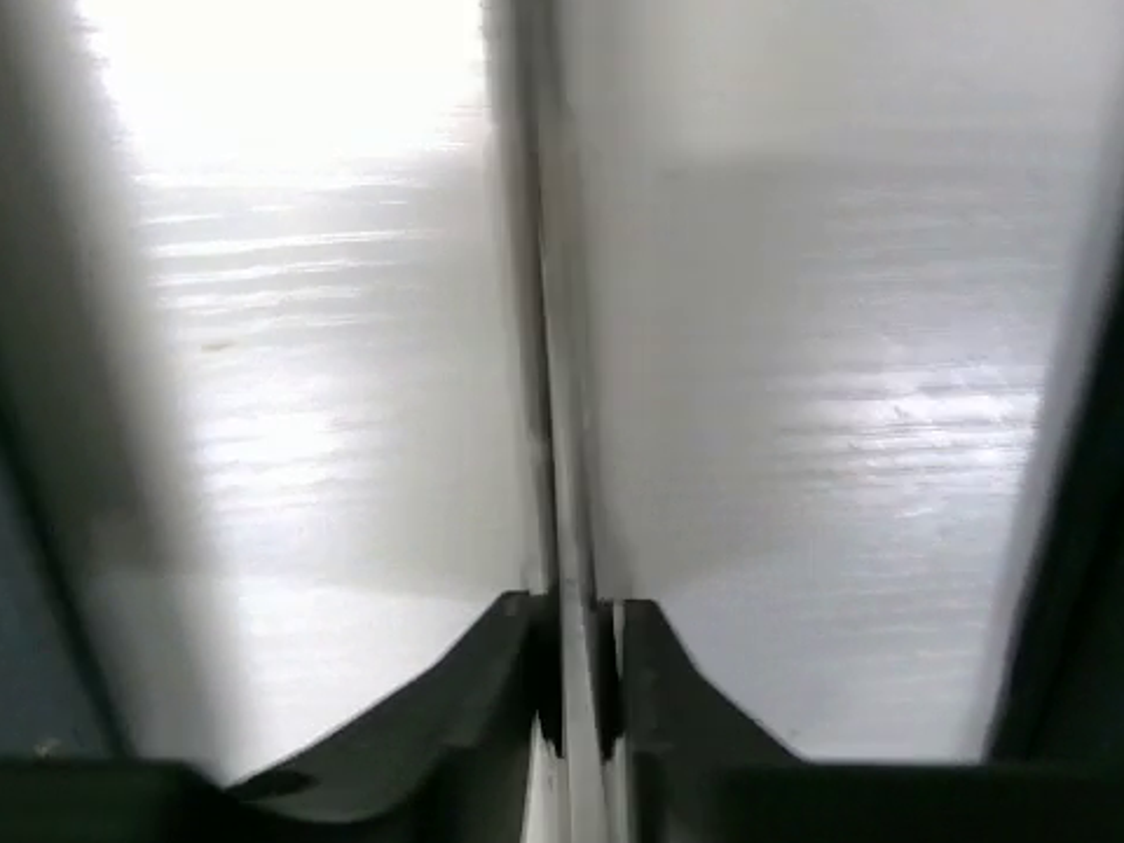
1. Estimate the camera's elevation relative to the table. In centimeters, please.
around 12.7 cm
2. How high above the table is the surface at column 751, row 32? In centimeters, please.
around 0.0 cm
